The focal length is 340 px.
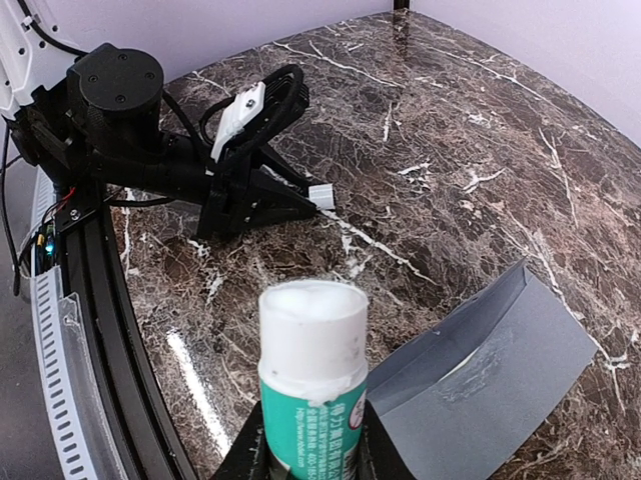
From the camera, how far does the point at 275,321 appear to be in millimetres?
59

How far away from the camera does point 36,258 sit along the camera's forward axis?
0.333 m

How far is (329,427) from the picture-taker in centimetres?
6.0

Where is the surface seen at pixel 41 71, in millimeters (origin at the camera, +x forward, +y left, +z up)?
(186, 209, 131)

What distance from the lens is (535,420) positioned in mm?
198

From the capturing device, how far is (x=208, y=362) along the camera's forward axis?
25.5 cm

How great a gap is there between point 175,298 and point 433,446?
0.244 meters

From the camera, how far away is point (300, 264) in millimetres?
299

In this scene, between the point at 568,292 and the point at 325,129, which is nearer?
the point at 568,292

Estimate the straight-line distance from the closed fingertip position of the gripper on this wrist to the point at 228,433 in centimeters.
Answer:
16.9

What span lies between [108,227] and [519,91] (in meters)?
0.606

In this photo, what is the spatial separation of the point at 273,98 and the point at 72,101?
14.5 cm

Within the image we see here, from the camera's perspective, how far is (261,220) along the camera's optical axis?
311 millimetres

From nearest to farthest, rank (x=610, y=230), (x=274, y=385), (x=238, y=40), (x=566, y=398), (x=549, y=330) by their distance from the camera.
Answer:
(x=274, y=385), (x=566, y=398), (x=549, y=330), (x=610, y=230), (x=238, y=40)

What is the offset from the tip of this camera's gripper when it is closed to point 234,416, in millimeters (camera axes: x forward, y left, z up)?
(135, 57, -79)

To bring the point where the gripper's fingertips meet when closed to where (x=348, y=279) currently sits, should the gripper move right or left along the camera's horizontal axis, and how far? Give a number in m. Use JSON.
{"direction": "right", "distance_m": 0.031}

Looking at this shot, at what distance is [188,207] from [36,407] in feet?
0.872

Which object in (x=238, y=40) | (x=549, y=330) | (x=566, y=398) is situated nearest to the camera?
(x=566, y=398)

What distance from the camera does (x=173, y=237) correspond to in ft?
1.081

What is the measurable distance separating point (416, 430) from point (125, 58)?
32.4 centimetres

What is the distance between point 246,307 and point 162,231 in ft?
0.433

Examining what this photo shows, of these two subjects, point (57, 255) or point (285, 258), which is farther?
point (57, 255)

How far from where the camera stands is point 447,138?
1.239ft

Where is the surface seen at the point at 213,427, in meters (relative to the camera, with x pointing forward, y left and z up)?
(0.225, 0.073, -0.140)

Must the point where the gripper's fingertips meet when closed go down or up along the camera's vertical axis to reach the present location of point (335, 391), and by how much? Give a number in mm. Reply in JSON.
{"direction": "up", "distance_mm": 24}

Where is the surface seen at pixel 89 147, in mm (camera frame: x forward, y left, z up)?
(217, 168, 71)
